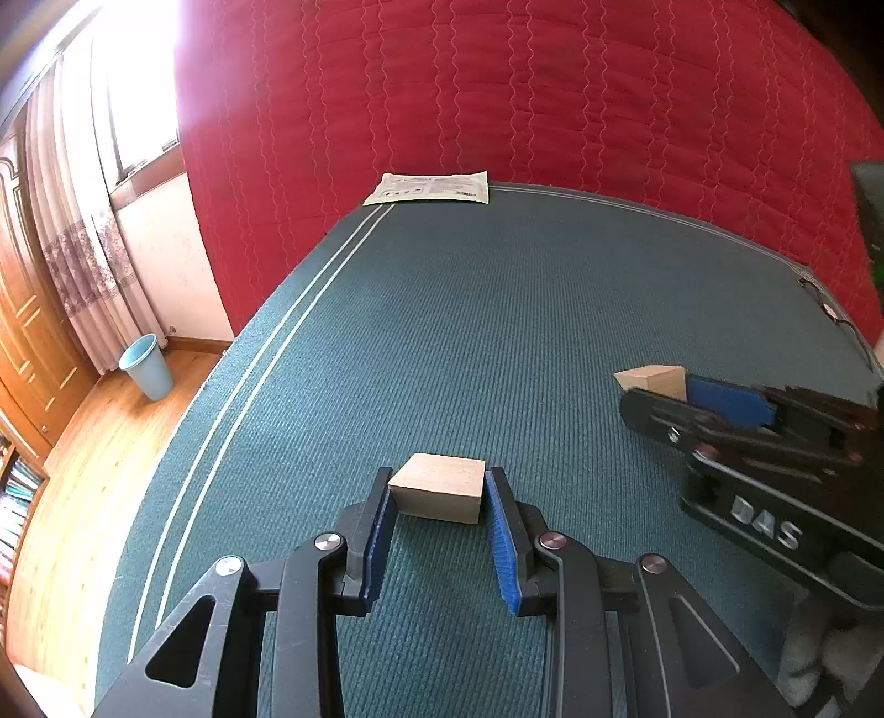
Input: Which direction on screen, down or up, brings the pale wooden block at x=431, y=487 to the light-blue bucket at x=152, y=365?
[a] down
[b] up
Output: b
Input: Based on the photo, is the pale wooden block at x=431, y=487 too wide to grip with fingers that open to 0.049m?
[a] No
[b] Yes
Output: a
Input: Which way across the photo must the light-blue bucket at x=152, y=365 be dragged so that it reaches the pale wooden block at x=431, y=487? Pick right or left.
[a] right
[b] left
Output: a
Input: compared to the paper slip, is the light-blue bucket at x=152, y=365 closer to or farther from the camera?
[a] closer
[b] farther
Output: b
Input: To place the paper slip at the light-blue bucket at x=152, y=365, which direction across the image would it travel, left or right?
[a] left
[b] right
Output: a
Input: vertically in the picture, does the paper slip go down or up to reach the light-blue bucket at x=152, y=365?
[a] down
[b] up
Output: a
